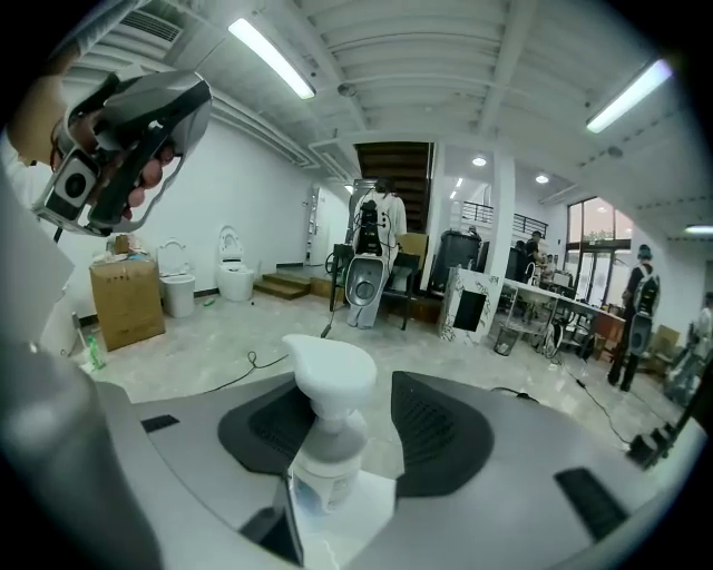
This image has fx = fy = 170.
Seen from the camera, pixel (490, 343) lies at a depth of 1.71 m.
Between pixel (215, 366) and pixel (355, 154), the one that comes first in depth is pixel (215, 366).
Pixel (277, 217) appears at a camera distance of 3.00 m.
From where the picture was taken, pixel (332, 212) is about 4.83 m away.
